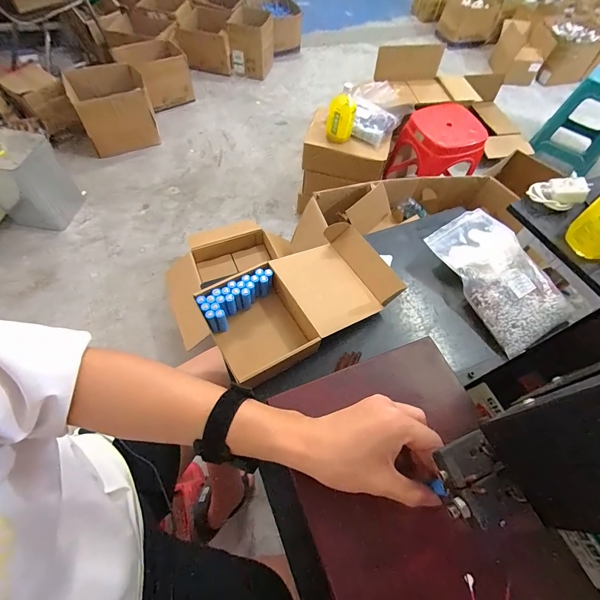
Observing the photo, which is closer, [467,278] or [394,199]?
[467,278]

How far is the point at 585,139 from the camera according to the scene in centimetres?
191.5

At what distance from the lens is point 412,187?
120.7 centimetres

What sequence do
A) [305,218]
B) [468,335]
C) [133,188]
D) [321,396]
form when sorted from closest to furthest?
[321,396], [468,335], [305,218], [133,188]

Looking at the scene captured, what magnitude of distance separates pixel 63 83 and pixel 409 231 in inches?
78.36

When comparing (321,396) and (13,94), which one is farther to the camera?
(13,94)

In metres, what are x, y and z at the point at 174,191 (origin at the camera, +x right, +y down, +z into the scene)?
(-0.666, -0.575, 1.707)

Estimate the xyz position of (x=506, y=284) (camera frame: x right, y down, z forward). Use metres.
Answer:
(0.358, -0.027, 0.555)

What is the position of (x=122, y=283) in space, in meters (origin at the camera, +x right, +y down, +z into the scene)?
(-0.774, -0.071, 1.400)

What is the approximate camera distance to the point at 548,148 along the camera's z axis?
6.627ft

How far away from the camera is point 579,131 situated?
1.93 metres

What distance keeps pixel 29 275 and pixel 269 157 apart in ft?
4.36

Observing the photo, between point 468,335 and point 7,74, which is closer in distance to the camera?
point 468,335

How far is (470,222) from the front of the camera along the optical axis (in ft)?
1.99

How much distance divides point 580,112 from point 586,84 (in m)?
0.36

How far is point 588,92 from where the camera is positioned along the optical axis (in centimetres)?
167.7

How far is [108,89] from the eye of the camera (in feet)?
5.77

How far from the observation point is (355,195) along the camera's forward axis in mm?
1151

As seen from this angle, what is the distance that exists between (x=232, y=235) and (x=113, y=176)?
102.7 centimetres

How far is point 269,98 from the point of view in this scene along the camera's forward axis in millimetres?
2177

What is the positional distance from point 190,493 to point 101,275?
1016 millimetres

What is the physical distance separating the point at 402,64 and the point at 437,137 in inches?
22.99

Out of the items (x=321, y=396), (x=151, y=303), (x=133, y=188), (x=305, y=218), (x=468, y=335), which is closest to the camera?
(x=321, y=396)
